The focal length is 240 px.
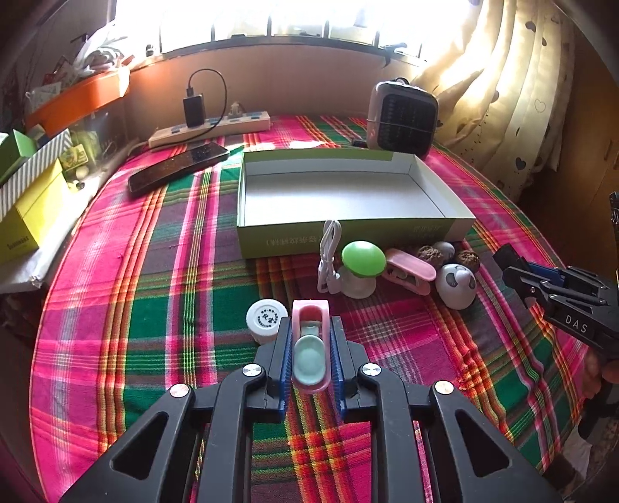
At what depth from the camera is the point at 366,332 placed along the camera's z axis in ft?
0.531

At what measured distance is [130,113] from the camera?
1.299 ft

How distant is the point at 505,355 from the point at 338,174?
285 millimetres

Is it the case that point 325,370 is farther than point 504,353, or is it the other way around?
point 504,353

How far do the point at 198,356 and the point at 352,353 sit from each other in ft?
0.359

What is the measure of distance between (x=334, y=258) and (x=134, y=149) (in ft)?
1.680

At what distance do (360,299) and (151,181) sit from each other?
302 mm

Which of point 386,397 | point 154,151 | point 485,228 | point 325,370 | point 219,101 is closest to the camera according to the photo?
point 386,397

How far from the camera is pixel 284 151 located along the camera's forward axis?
0.881ft

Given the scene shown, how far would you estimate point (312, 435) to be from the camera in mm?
114

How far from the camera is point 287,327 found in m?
0.108

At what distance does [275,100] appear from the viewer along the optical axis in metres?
0.497

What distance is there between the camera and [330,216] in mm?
240

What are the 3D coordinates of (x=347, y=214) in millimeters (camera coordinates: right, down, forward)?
(40, -50, 244)

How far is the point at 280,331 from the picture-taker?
0.105 meters

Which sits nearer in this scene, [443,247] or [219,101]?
[443,247]

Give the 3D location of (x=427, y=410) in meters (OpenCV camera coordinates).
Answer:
(0.040, 0.050, 0.062)
